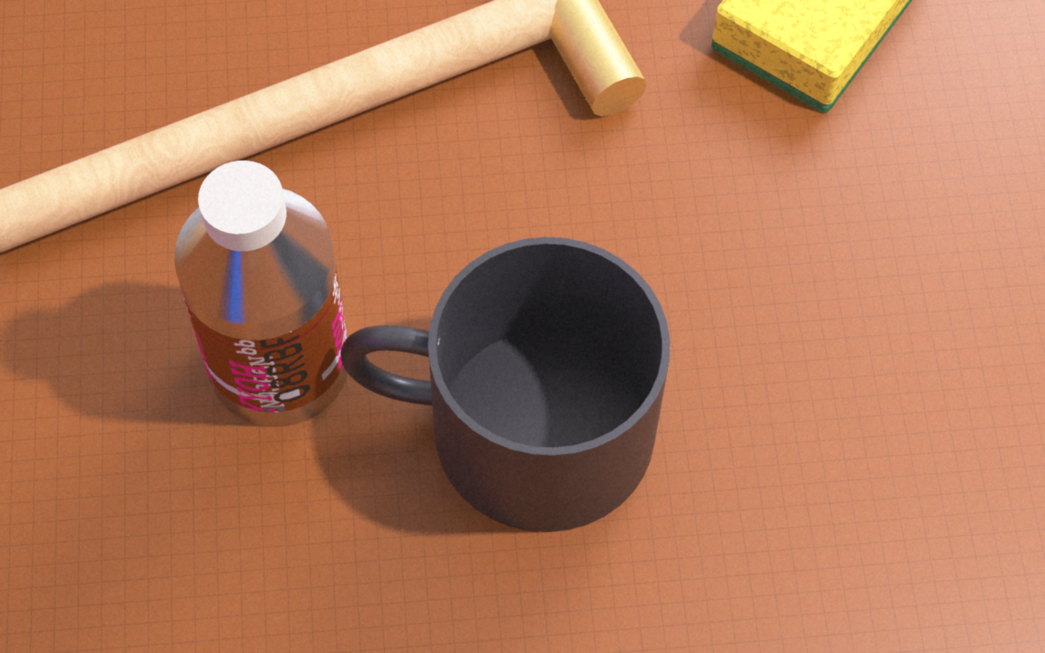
estimated depth of the bottle near column 263, row 296:
28.8 inches
the spot at pixel column 817, row 386 range from camera:
32.8 inches
the mug near column 535, row 380 z distance from camera:
32.6 inches
line length the mug near column 535, row 380 to the spot at pixel column 646, row 390:
1.8 inches
d(the spot at pixel column 642, row 178, the bottle near column 263, row 296):
8.4 inches
depth at the spot at pixel column 332, row 493:
31.9 inches
